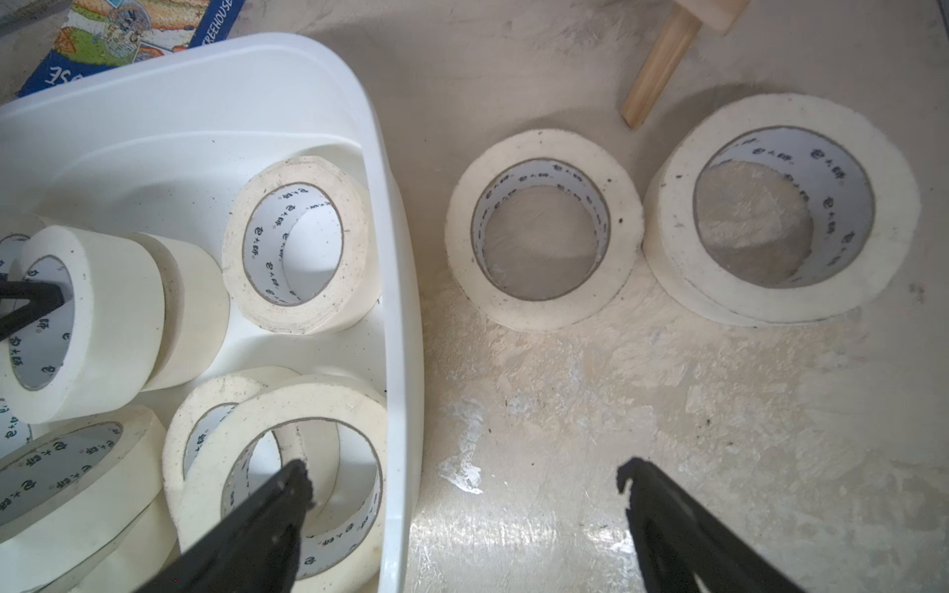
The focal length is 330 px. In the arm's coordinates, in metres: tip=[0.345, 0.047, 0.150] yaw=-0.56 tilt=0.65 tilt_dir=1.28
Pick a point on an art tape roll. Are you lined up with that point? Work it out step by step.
Art tape roll: pixel (798, 134)
Going straight down, the gripper lands at: (511, 408)
Error right in the image ≈ 0.159 m
Error up in the image ≈ 0.144 m
Image right, in the arm's axes = (cos(yaw), sin(yaw)) = (cos(-0.56), sin(-0.56)) = (0.847, -0.531)
Image up, in the arm's axes = (-sin(yaw), cos(yaw)) = (0.531, 0.847)
Move = error right × image right + error up × image up = 0.159 × (0.847, -0.531) + 0.144 × (0.531, 0.847) = (0.211, 0.038) m
Target = tip + move = (0.345, 0.047) + (0.211, 0.038) = (0.556, 0.085) m
Length of the move = √(0.211² + 0.038²) = 0.214 m
Lined up (within 0.02 m)? 0.214 ≥ 0.02, so no
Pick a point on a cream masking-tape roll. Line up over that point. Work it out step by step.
Cream masking-tape roll: pixel (80, 483)
Going straight down, the gripper lands at: (511, 408)
Error right in the image ≈ -0.255 m
Error up in the image ≈ -0.039 m
Image right, in the arm's axes = (cos(yaw), sin(yaw)) = (cos(-0.56), sin(-0.56)) = (0.847, -0.531)
Image up, in the arm's axes = (-sin(yaw), cos(yaw)) = (0.531, 0.847)
Move = error right × image right + error up × image up = -0.255 × (0.847, -0.531) + (-0.039) × (0.531, 0.847) = (-0.237, 0.102) m
Target = tip + move = (0.345, 0.047) + (-0.237, 0.102) = (0.108, 0.149) m
Length of the move = √((-0.237)² + 0.102²) = 0.258 m
Lined up to begin with (within 0.02 m)? 0.258 ≥ 0.02, so no
